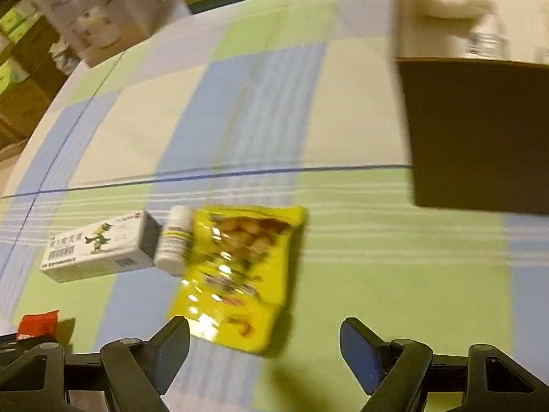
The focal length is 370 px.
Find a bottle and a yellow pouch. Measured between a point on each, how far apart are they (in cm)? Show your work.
Bottle: at (174, 241), depth ≈ 25.6 cm
Yellow pouch: at (240, 270), depth ≈ 23.6 cm
Gap in the image plane ≈ 5.2 cm
Depth gap = 25.6 − 23.6 = 2.0 cm
Total distance = √(gap in the image plane² + depth gap²) = √(5.2² + 2.0²) = 5.6 cm
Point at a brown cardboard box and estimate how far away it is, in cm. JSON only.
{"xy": [523, 143], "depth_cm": 14.2}
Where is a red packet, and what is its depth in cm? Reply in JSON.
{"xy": [37, 324], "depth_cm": 26.0}
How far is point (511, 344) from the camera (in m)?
0.162
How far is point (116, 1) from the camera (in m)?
0.450
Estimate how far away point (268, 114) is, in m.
0.319
